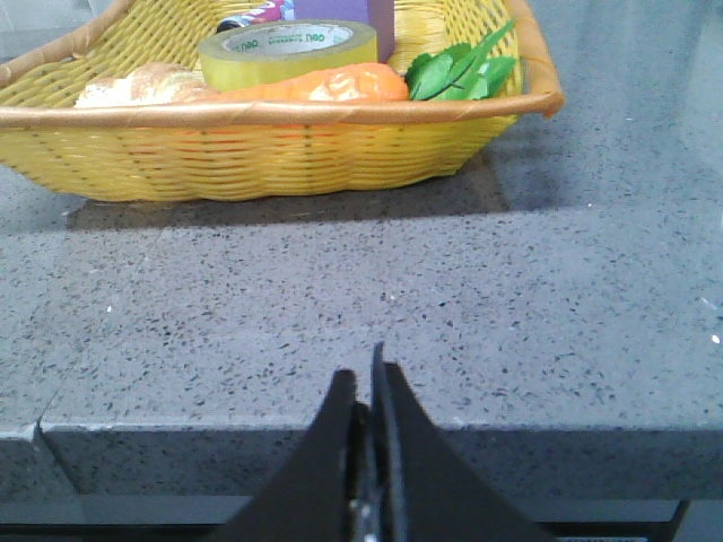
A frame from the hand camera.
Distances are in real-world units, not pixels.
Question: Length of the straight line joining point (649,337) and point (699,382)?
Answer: 2.2 cm.

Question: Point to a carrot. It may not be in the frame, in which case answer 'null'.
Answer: (329,85)

